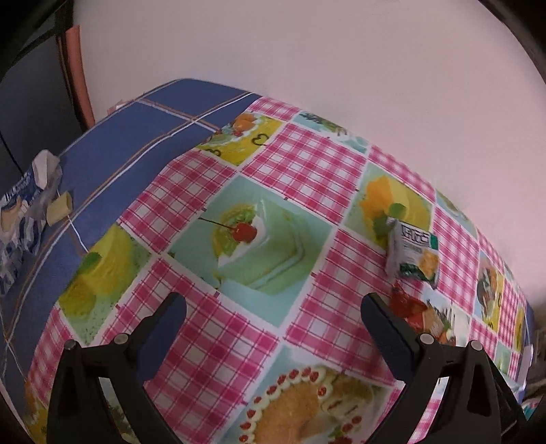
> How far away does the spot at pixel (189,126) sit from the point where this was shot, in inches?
About 10.1 inches
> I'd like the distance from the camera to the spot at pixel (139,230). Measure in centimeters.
About 17.0 centimeters
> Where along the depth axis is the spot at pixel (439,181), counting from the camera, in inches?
About 9.8 inches
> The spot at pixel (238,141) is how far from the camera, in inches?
About 9.7 inches
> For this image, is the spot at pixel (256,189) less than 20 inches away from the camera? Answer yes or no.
Yes
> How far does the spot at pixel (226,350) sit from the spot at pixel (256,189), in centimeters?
About 15.3 centimeters
